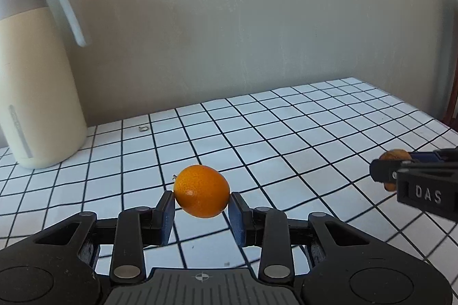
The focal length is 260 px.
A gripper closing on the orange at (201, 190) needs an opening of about 3.4 centimeters.
